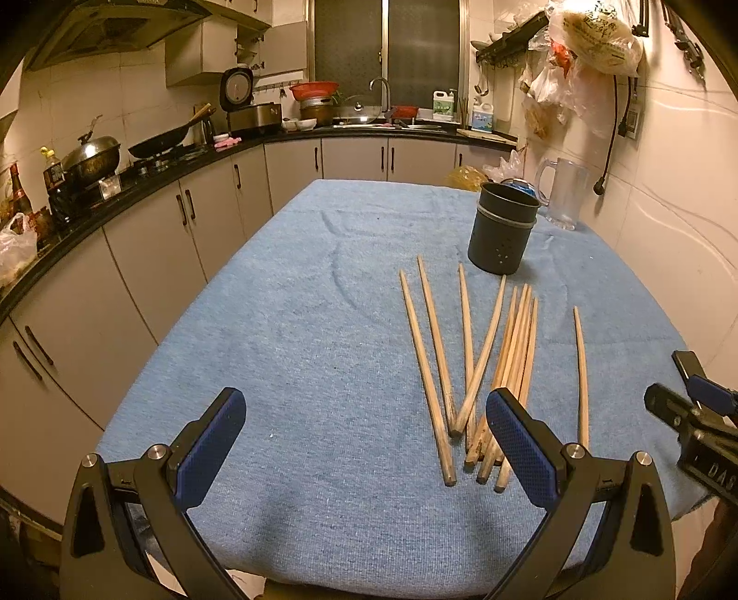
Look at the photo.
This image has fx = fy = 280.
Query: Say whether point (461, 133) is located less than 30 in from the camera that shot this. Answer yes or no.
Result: No
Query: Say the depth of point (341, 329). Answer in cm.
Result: 26 cm
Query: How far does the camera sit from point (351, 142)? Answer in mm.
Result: 1349 mm
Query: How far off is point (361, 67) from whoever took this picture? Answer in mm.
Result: 1487 mm
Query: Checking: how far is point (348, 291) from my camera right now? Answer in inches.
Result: 12 in
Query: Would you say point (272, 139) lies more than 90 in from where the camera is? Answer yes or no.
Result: No
